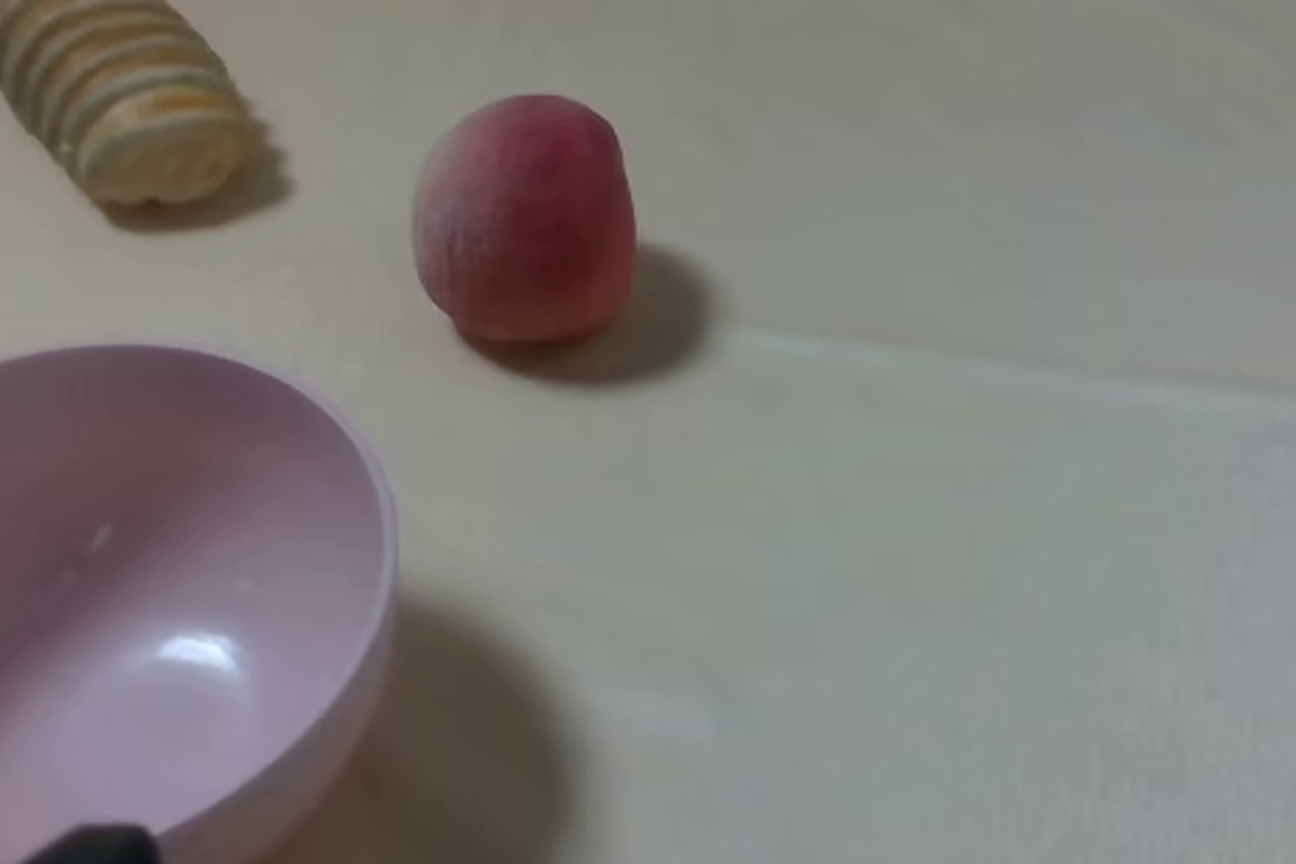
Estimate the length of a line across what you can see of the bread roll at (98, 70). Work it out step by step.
True size ≈ 6.3 cm
Endpoints: (32, 131), (171, 5)
Apparent size = sqrt((171 - 32)^2 + (131 - 5)^2) = 188 px
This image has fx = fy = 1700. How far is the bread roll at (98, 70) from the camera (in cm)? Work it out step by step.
Distance = focal length * true size / apparent size = 1700 * 6.3 / 188 = 57.0 cm
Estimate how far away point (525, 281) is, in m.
0.496
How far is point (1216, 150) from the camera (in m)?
0.598
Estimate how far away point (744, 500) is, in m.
0.491
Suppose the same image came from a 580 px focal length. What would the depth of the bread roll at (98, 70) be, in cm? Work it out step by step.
Distance = focal length * true size / apparent size = 580 * 6.3 / 188 = 19.4 cm
